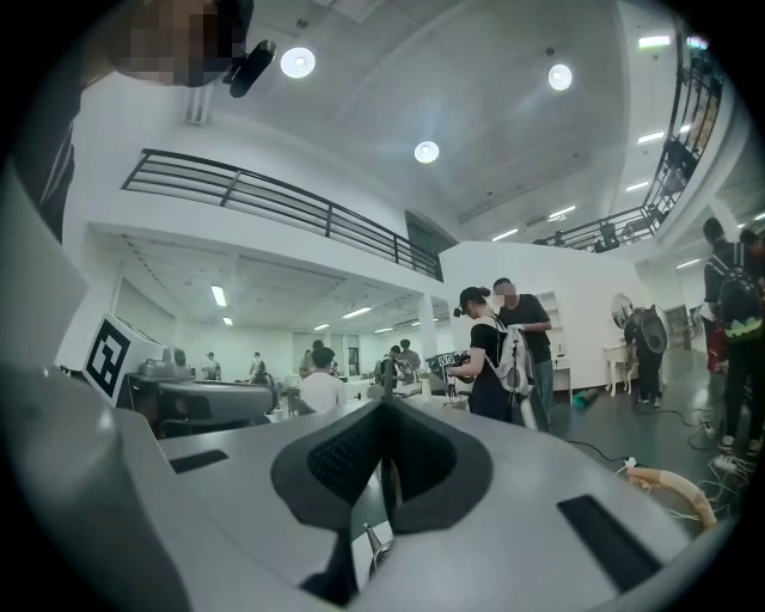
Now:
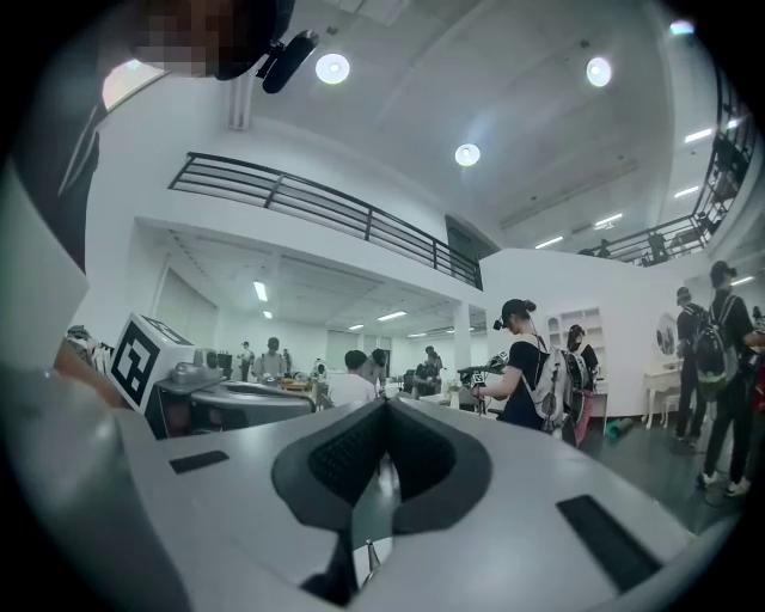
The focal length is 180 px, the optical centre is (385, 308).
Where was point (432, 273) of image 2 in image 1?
[393, 267]
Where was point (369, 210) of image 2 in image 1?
[329, 207]
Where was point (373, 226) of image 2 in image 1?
[333, 222]
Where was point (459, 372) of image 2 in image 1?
[427, 361]
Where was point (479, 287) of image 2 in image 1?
[440, 279]
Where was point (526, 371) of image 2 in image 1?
[488, 350]
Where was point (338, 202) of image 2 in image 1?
[298, 199]
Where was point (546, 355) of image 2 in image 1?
[505, 334]
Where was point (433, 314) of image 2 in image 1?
[397, 308]
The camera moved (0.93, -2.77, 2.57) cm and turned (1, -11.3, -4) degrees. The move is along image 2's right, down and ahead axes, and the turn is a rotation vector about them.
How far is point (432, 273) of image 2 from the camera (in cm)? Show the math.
Match in image 1: (393, 267)
Lens distortion: small
Without the rotation = (393, 267) rotated by (-1, 11.3, 4) degrees = (432, 271)
Parallax in y = 271 - 273 = -2 px, too small to triangulate
Estimated depth ≈ 319.3 cm
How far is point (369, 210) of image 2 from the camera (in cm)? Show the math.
Match in image 1: (329, 207)
Lens distortion: too large to triangulate
Estimated depth ≈ 303.5 cm
